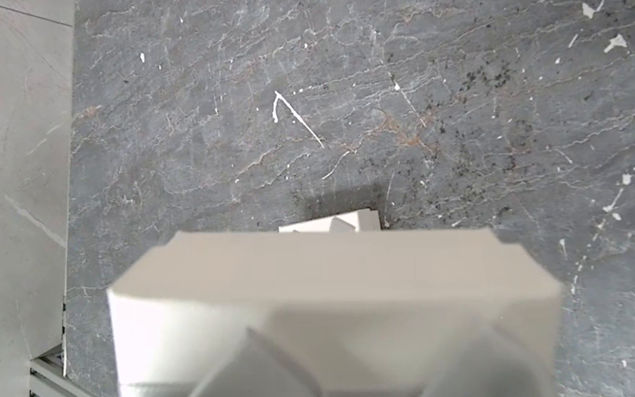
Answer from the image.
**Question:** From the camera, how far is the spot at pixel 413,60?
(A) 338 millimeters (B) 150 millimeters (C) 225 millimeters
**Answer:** (A)

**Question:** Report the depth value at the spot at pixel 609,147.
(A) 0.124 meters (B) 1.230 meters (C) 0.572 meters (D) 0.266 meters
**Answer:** (D)

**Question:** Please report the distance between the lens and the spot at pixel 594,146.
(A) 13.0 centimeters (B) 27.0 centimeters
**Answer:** (B)

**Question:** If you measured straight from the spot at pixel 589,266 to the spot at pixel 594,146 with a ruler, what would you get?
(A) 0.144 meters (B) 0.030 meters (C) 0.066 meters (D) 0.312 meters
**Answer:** (C)

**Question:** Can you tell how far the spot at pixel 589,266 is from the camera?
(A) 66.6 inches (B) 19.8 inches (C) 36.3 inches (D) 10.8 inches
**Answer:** (D)

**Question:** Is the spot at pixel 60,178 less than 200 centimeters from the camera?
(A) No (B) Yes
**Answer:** (B)

